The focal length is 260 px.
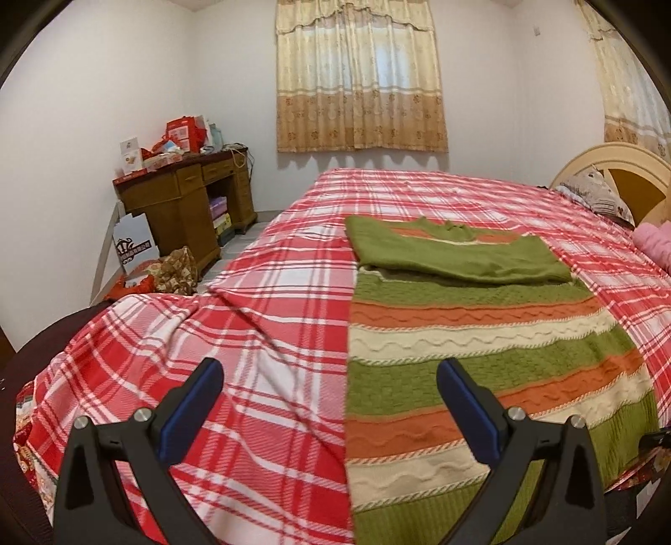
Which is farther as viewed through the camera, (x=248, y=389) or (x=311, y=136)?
(x=311, y=136)

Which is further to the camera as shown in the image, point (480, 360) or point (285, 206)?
point (285, 206)

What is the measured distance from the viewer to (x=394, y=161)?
208.4 cm

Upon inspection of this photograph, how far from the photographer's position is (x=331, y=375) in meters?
0.217

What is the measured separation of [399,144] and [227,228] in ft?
5.448

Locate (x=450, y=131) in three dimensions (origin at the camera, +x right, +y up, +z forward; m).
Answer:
(1.124, 1.412, 1.834)

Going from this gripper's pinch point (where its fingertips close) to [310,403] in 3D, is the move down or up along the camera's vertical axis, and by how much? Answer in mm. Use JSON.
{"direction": "down", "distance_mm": 63}

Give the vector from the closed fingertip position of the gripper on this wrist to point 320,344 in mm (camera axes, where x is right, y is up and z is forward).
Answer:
(-6, -22, 115)

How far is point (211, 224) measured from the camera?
5.451 ft

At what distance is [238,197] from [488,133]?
7.937 feet

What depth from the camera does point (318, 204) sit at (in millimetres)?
683

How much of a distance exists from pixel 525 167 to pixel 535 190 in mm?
1169

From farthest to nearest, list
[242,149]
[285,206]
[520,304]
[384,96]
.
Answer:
[285,206] → [242,149] → [384,96] → [520,304]

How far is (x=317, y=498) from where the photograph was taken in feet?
0.441

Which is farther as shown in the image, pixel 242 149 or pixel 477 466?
pixel 242 149

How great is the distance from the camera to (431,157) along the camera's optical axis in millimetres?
2002

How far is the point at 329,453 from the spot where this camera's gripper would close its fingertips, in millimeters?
99

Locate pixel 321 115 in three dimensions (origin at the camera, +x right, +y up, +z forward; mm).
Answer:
(-45, 1482, 1876)

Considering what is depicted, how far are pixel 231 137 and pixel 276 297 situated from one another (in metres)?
2.458

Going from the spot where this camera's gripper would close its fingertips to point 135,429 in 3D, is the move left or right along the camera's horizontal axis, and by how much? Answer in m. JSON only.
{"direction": "left", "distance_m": 0.058}

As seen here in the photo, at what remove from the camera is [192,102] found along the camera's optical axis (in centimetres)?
182.4

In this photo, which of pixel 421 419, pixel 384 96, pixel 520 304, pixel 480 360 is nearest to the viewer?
pixel 421 419

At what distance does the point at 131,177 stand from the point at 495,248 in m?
1.854

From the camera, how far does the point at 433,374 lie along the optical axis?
20.4 centimetres

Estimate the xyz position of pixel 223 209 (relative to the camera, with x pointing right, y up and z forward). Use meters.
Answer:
(-0.843, 0.622, 1.901)

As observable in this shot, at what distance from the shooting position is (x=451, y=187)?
2.940ft

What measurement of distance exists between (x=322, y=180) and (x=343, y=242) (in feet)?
2.575
